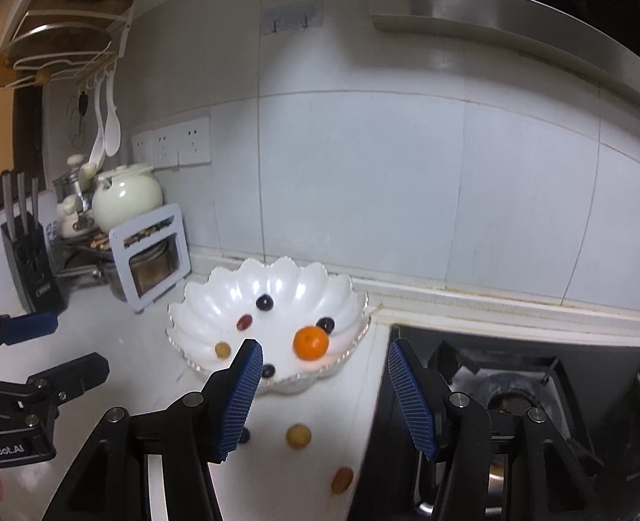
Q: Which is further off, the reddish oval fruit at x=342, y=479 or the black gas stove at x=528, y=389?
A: black gas stove
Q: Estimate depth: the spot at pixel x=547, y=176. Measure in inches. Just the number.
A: 12.8
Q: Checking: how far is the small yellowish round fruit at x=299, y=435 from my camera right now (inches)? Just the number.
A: 9.7
